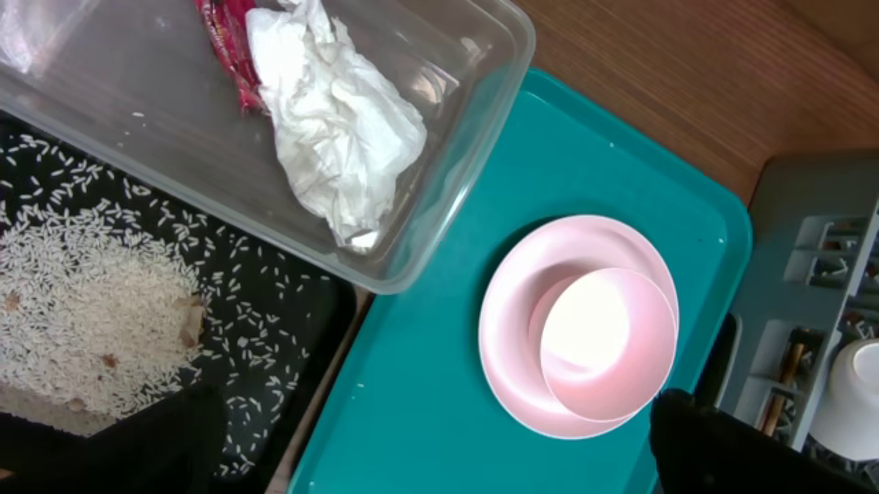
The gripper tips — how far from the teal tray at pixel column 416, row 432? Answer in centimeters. Approximately 28.9 cm.
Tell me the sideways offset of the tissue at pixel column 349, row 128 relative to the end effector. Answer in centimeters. 6.2 cm to the left.
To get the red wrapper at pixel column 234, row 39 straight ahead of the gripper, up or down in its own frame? Up.
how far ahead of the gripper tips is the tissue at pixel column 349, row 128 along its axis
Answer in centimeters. Approximately 23.5 cm.
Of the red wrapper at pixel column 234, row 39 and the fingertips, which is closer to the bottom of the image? The fingertips.
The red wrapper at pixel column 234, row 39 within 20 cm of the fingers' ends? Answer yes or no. No.
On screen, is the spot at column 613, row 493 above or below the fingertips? Below.
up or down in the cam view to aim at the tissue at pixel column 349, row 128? Up.
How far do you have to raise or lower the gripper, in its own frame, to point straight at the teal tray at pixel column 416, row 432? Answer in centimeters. 22.0 cm down.
